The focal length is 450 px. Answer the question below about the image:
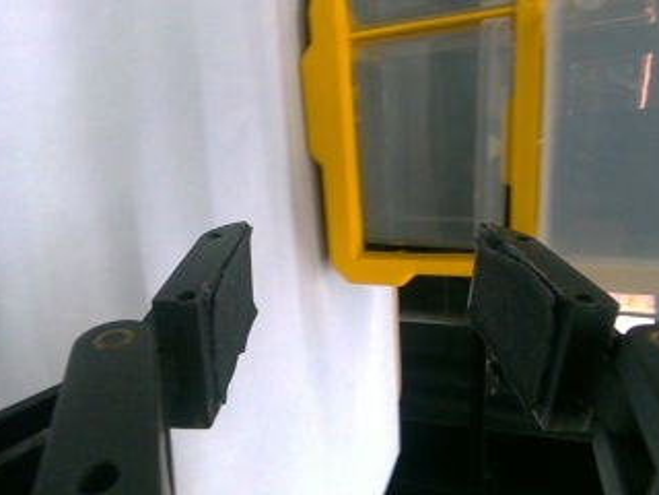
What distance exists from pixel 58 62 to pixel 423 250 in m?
0.190

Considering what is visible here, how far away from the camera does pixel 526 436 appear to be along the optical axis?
3.691 feet

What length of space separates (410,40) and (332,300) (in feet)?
0.520

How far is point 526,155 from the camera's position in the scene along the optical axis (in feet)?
0.707

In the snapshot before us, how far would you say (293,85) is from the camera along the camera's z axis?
0.772 ft

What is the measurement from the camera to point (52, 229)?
0.380 ft

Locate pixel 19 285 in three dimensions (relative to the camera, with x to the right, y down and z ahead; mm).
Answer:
(-76, 9, 108)

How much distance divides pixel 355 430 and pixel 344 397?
0.040 metres

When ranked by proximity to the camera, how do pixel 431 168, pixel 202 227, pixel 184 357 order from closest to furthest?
pixel 184 357 < pixel 202 227 < pixel 431 168

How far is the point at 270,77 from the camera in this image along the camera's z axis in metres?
0.215

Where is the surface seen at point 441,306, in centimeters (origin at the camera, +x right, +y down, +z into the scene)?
(43.2, 22.5, 171.9)

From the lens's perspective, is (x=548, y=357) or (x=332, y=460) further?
(x=332, y=460)

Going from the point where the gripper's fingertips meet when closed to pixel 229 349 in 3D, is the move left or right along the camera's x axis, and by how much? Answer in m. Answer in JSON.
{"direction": "left", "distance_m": 0.028}

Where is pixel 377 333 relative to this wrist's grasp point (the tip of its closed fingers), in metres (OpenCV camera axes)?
(0.034, 0.066, 0.278)

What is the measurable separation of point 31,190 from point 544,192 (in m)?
0.212

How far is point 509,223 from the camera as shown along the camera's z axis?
22.8 centimetres

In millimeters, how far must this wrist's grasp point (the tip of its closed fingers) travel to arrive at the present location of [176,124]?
92

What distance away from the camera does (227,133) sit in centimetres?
18.4

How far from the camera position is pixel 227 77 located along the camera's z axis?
0.601 feet

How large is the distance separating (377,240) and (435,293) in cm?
151.9

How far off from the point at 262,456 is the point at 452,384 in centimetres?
165.4

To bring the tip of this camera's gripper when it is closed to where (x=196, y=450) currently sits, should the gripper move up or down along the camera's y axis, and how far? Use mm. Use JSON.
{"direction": "down", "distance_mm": 69}

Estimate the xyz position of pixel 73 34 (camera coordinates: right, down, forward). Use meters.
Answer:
(-0.069, -0.057, 0.119)

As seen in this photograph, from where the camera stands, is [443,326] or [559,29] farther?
[443,326]

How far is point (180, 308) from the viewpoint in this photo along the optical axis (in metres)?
0.073

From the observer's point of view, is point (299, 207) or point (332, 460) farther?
point (332, 460)

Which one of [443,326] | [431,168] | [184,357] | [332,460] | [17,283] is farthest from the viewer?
[443,326]
